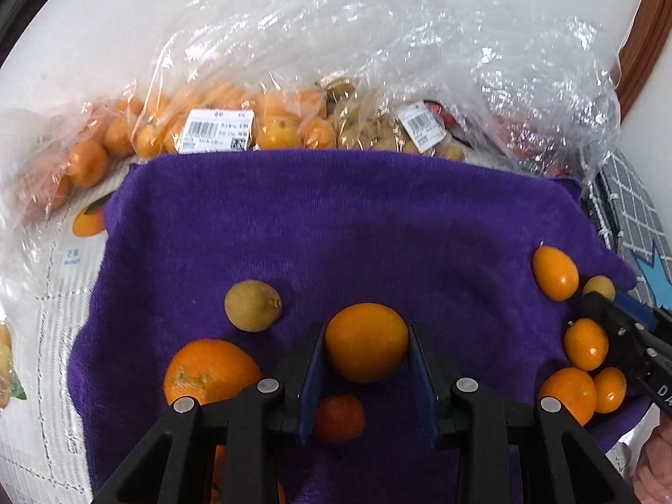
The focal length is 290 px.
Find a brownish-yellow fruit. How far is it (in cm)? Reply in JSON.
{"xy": [252, 305], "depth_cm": 11.2}
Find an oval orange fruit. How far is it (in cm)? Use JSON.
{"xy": [366, 354], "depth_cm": 10.1}
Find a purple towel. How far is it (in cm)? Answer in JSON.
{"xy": [324, 225], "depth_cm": 16.5}
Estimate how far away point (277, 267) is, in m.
0.145
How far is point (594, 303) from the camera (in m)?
0.144
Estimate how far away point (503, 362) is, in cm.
14.2
